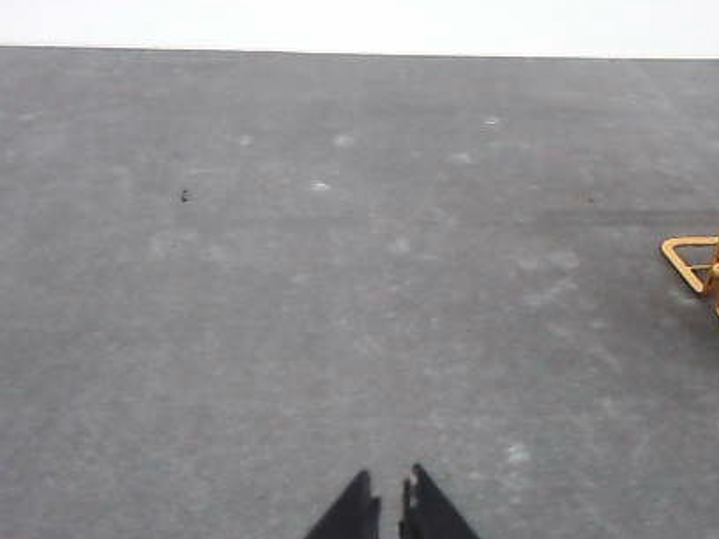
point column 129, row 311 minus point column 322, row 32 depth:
-33.9cm
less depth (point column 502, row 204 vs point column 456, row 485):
Point column 456, row 485
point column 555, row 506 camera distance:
26.8cm
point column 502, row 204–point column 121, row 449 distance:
26.7cm
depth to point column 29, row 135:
53.3cm
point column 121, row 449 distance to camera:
28.8cm
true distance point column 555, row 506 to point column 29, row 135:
41.9cm
